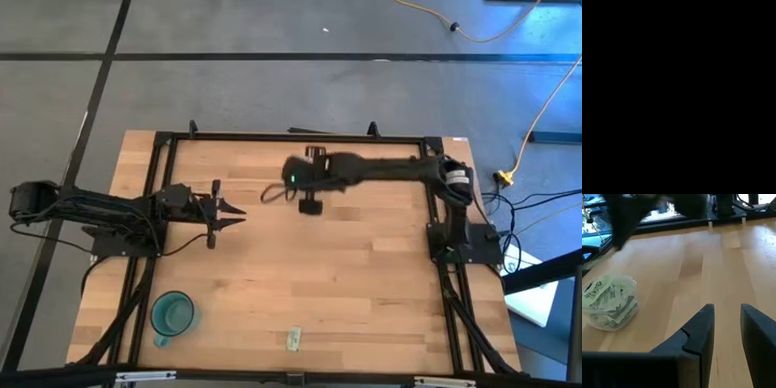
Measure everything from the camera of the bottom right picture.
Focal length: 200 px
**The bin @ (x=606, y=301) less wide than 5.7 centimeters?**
No

